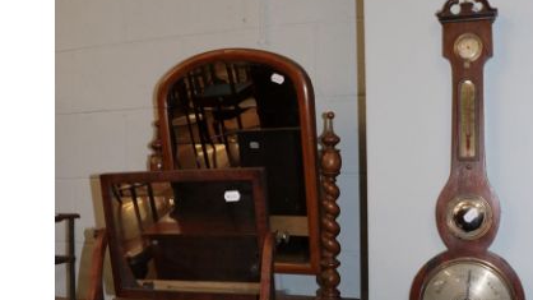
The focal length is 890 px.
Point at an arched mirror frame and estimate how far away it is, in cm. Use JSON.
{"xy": [304, 123], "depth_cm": 209.1}
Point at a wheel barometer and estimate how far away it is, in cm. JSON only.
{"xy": [468, 225], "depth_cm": 184.1}
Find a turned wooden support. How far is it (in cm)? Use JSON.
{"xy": [330, 215], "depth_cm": 206.4}
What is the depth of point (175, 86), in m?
2.261
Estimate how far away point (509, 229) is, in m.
1.843
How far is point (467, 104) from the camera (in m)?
1.830
